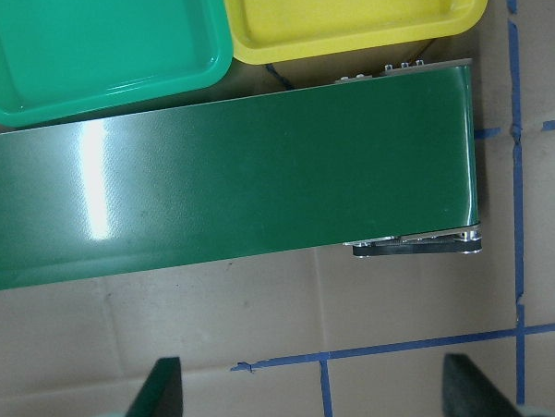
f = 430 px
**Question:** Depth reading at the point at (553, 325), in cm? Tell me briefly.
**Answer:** I'd say 50.8 cm.

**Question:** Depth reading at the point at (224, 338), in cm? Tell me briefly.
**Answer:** I'd say 51.1 cm.

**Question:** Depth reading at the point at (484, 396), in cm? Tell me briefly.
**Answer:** I'd say 11.7 cm.

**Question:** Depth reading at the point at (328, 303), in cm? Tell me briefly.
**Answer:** I'd say 50.2 cm.

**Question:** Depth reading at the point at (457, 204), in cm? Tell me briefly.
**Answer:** I'd say 40.3 cm.

